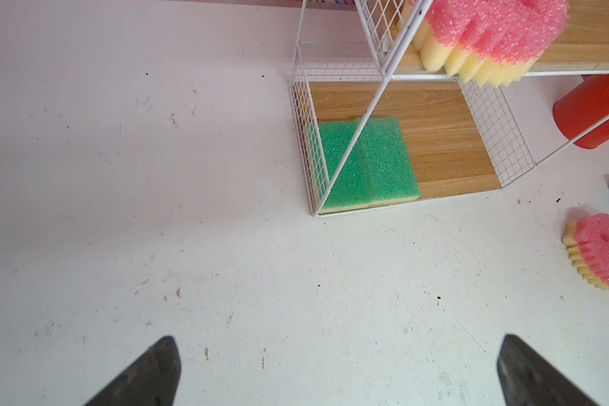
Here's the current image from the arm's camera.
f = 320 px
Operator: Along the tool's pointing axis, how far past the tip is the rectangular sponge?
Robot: 304 millimetres
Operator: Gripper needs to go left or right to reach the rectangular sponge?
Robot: right
